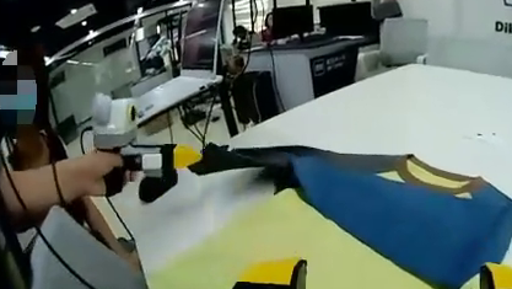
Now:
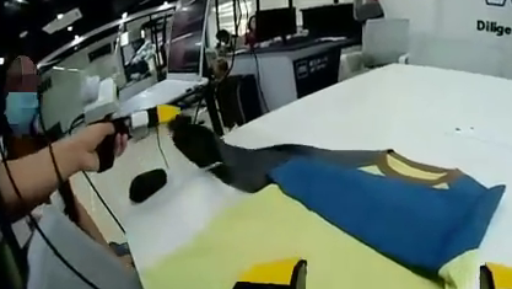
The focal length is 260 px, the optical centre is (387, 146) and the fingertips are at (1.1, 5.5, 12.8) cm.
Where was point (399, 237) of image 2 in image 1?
[418, 250]
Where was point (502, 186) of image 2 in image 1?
out of view
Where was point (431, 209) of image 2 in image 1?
[452, 220]
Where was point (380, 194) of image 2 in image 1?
[399, 203]
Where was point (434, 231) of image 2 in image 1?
[454, 244]
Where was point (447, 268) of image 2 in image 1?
[469, 286]
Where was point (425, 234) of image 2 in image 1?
[445, 246]
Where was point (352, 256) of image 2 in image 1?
[371, 269]
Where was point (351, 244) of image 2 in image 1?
[369, 255]
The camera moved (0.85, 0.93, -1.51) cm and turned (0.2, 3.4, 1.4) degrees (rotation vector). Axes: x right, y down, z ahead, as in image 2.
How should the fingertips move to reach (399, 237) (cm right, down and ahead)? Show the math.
Match in image 1: (418, 250)
Lens distortion: too large to triangulate
Estimated depth ≈ 28.2 cm
Right of the camera ≈ 1.3 cm
Down from the camera ≈ 10.3 cm
Offset = (right, down, depth) - fingertips = (1.3, 10.3, 28.2) - (1.1, 5.5, 12.8) = (0.2, 4.8, 15.4) cm
Is that point where the fingertips would close? no
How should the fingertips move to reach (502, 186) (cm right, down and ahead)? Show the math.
Match in image 1: out of view, so can't triangulate
Estimated depth ≈ 31.9 cm
Right of the camera ≈ 15.4 cm
Down from the camera ≈ 5.2 cm
Offset = (right, down, depth) - fingertips = (15.4, 5.2, 31.9) - (1.1, 5.5, 12.8) = (14.3, -0.3, 19.1) cm
Is that point where the fingertips would close? no
